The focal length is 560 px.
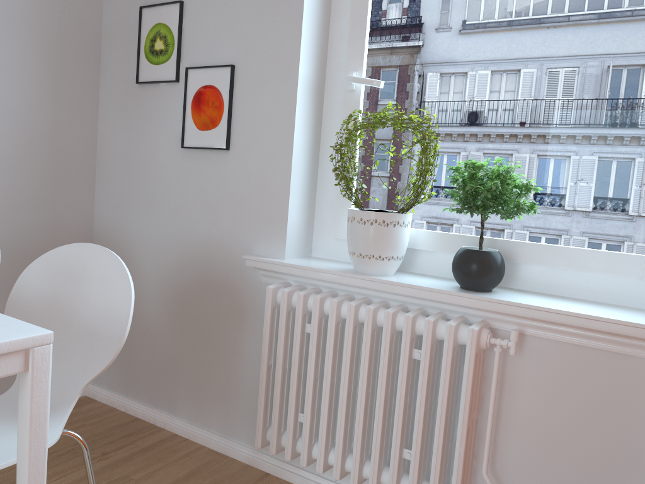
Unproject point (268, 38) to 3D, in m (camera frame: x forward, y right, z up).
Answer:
(2.04, -0.14, 0.72)

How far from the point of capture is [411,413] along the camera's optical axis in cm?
173

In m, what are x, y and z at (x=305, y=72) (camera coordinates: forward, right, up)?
(2.01, 0.00, 0.59)

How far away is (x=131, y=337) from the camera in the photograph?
2505 mm

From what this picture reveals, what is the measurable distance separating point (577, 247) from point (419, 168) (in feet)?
1.84

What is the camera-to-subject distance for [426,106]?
1.79m

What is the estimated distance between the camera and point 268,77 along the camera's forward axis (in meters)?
2.05

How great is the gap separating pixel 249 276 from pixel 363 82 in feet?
2.70

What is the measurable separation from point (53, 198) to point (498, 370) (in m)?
1.93

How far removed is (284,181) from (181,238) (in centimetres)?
56

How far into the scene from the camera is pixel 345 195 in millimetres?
1923

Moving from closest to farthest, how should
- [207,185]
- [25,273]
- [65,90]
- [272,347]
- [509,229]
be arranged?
[25,273] → [509,229] → [272,347] → [207,185] → [65,90]

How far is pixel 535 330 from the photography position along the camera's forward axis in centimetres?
157

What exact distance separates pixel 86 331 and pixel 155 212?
96 cm

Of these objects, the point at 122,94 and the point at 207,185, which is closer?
the point at 207,185

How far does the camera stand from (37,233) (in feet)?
7.84

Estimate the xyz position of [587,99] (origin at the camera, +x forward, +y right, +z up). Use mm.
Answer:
(1639, 828, 399)

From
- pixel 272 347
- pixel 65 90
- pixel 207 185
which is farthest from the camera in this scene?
pixel 65 90

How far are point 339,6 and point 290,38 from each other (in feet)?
0.83

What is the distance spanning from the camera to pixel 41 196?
7.83ft

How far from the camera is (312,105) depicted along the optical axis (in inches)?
81.5

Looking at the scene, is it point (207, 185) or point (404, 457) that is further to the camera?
point (207, 185)

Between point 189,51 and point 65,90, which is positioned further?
point 65,90
